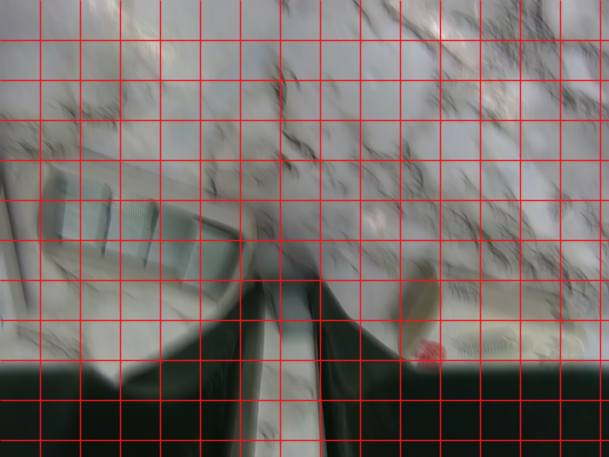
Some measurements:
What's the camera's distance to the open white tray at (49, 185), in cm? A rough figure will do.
12
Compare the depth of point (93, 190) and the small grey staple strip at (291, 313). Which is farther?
small grey staple strip at (291, 313)
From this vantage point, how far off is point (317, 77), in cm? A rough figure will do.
11
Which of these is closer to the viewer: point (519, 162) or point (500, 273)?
point (519, 162)
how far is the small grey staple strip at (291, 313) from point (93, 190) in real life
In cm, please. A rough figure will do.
7
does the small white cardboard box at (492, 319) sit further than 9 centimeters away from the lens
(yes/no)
Yes.
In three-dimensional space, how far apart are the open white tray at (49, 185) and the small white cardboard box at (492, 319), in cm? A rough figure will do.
13
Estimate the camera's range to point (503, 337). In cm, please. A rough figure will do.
14
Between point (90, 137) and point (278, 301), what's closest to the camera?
point (90, 137)
